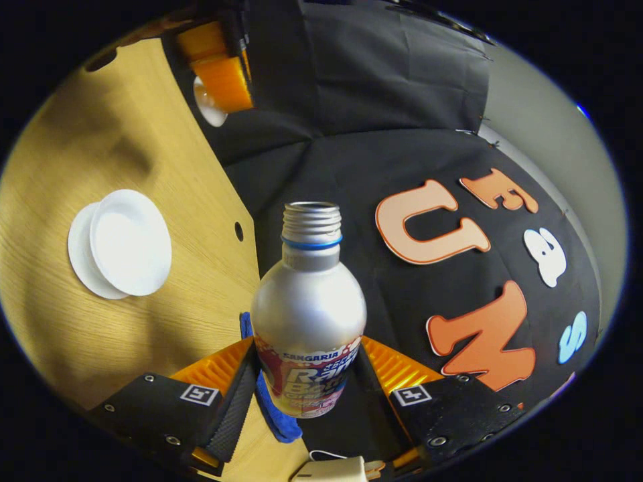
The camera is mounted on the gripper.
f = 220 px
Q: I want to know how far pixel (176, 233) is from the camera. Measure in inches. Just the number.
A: 9.9
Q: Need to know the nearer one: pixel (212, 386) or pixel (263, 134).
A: pixel (212, 386)
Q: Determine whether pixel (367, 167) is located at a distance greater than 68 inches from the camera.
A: No.
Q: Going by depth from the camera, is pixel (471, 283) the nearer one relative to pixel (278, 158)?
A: Yes.
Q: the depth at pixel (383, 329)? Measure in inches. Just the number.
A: 16.9
